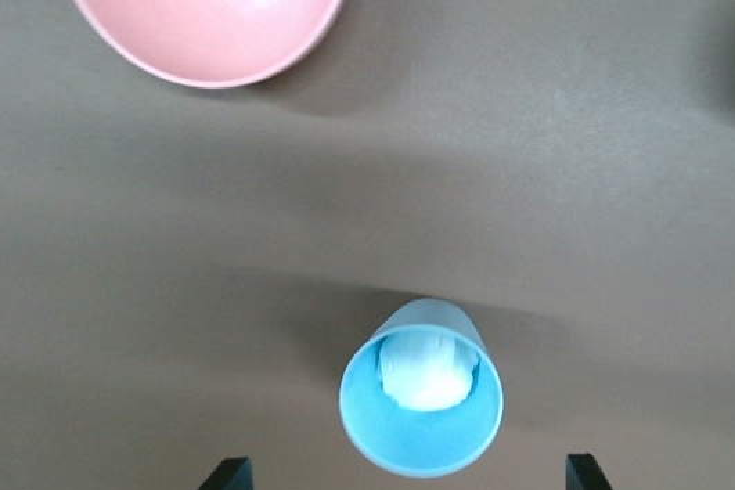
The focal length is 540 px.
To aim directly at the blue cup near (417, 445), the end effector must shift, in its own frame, down.
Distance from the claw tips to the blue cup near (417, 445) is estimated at 11.2 centimetres.
